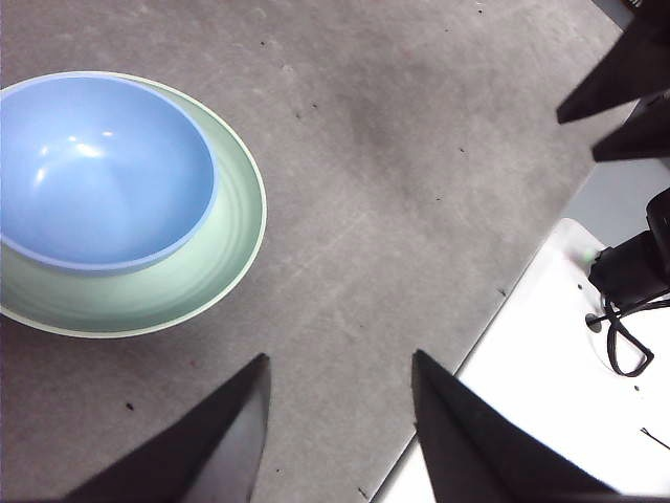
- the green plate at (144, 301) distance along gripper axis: 15.3 cm
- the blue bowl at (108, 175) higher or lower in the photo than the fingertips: higher
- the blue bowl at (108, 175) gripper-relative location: left 15.4 cm, up 0.9 cm and forward 20.4 cm
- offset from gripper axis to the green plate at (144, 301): left 12.0 cm and down 5.7 cm
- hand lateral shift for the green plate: left 12.0 cm
